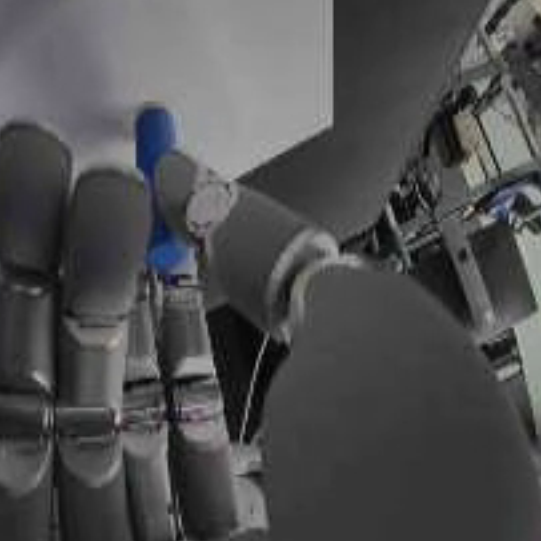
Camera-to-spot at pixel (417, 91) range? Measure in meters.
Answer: Close to 0.23 metres.
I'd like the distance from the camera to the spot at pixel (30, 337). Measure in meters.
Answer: 0.07 metres.
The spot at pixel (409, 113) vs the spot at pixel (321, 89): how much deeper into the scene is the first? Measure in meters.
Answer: Estimated 0.08 metres.
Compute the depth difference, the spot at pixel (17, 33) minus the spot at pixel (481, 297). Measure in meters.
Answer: About -0.99 metres.
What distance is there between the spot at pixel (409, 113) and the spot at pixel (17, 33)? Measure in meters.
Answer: I get 0.26 metres.
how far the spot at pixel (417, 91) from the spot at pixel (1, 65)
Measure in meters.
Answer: ~0.24 metres
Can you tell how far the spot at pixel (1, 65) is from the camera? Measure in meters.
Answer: The depth is 0.08 metres.
